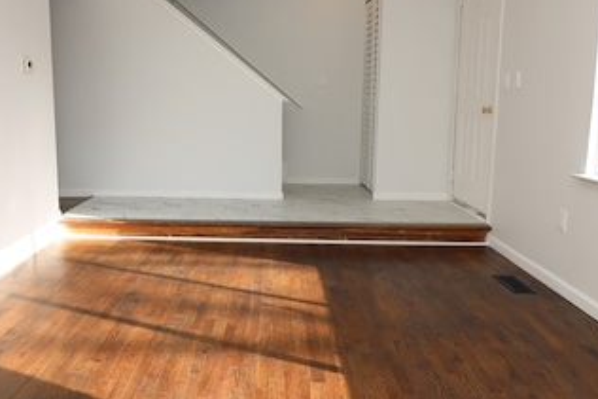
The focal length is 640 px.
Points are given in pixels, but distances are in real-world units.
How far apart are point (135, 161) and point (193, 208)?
0.98m

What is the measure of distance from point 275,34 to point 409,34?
1745 millimetres

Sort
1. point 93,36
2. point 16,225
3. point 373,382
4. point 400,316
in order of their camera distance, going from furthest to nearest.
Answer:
point 93,36
point 16,225
point 400,316
point 373,382

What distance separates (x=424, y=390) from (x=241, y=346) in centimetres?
83

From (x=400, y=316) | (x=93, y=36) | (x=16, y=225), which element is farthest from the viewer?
(x=93, y=36)

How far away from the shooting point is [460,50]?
5.76 meters

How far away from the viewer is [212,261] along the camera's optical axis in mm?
4362

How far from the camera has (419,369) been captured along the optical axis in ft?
9.01

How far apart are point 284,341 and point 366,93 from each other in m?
4.54

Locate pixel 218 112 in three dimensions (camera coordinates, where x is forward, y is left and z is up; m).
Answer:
(6.02, 0.77, 0.82)

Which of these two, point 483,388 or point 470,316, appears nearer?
point 483,388

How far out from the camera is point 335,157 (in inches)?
286

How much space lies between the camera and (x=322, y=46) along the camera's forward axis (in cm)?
710

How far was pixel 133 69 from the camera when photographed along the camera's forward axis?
234 inches

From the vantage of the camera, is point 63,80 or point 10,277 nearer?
point 10,277

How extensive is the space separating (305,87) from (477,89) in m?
2.29

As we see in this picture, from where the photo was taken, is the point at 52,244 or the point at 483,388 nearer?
the point at 483,388

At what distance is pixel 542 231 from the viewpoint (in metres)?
4.15

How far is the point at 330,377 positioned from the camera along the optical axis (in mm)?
2628

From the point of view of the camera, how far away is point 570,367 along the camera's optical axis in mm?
2843

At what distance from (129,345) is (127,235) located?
2.30m

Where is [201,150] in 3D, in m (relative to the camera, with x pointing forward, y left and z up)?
(6.06, 0.94, 0.47)

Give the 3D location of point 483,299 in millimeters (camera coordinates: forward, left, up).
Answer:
(3734, -1019, -563)
